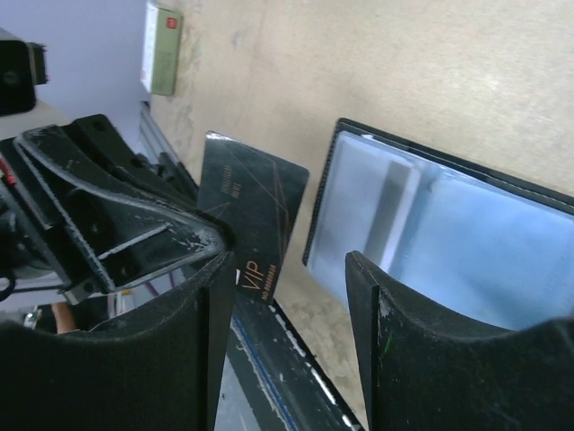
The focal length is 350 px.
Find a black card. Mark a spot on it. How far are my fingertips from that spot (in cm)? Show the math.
Where the fingertips would meet: pixel (290, 257), depth ≈ 15.0 cm
Black card: pixel (252, 189), depth ≈ 17.1 cm
Ahead = object depth - fingertip depth = 17.1 - 15.0 = 2.1 cm
Right of the fingertips ≈ -1.8 cm
Down from the fingertips ≈ -3.1 cm
Distance = sqrt(ahead^2 + right^2 + down^2) = sqrt(2.1^2 + (-1.8)^2 + (-3.1)^2) = 4.2 cm
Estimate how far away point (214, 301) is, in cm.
10.8
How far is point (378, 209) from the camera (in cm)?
18.2
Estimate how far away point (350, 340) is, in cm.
22.2
